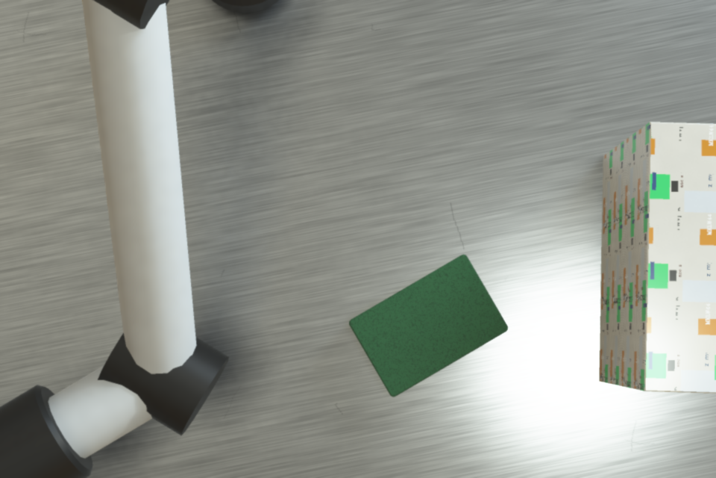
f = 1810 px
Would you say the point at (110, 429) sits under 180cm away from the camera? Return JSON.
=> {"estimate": true}
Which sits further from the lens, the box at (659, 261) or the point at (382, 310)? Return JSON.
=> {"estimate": "point at (382, 310)"}
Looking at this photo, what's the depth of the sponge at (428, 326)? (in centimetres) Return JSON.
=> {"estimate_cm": 126}
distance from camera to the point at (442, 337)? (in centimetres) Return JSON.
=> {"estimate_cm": 126}
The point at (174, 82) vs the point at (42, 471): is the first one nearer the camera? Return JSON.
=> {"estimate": false}
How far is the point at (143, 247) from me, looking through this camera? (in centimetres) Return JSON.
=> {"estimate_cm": 104}
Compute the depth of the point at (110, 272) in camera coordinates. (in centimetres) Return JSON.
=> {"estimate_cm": 130}
